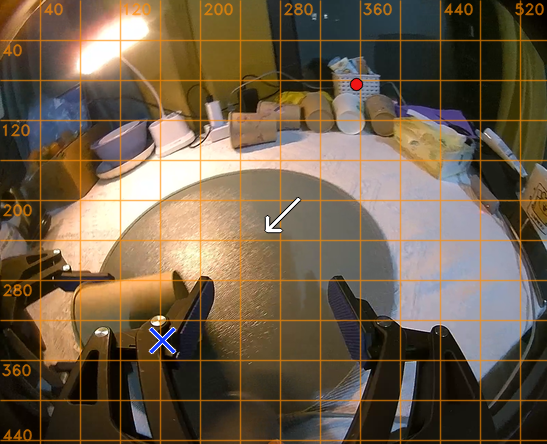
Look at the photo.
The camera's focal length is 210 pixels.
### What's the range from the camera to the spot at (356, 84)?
Roughly 360mm.

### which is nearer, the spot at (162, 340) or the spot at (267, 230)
The spot at (162, 340).

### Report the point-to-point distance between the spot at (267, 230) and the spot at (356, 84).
Roughly 386mm.

